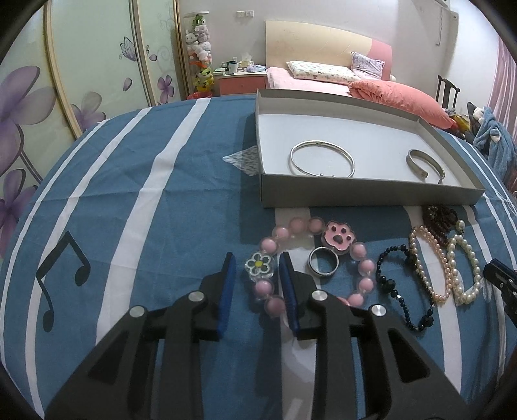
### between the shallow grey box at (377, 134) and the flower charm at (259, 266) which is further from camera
shallow grey box

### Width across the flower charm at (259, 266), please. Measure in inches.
0.7

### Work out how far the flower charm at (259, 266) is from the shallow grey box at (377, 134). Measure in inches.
10.5

